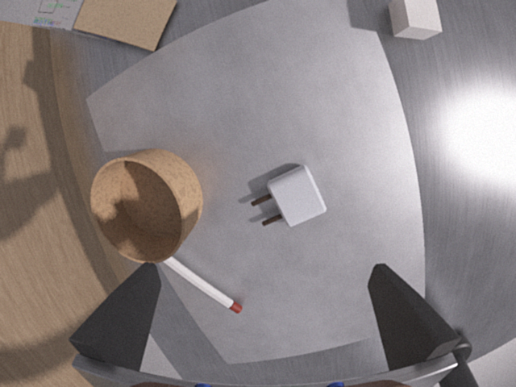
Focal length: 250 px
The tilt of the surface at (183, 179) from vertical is 1 deg.
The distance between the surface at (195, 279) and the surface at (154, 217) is 7.1 cm.
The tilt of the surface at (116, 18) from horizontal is 51 deg.
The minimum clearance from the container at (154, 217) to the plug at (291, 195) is 4.2 cm.
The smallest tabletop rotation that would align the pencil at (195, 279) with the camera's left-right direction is 39 deg.
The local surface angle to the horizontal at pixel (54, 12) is 0 deg.
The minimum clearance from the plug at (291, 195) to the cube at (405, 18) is 13.0 cm.
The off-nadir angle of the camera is 19 deg.
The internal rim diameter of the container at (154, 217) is 8.3 cm.
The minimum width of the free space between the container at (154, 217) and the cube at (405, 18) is 20.0 cm.
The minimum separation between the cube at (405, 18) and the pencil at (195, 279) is 27.7 cm.
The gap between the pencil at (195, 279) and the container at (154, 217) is 0.4 cm.
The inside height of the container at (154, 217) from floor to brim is 4.1 cm.
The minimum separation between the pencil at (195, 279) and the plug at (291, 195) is 8.7 cm.
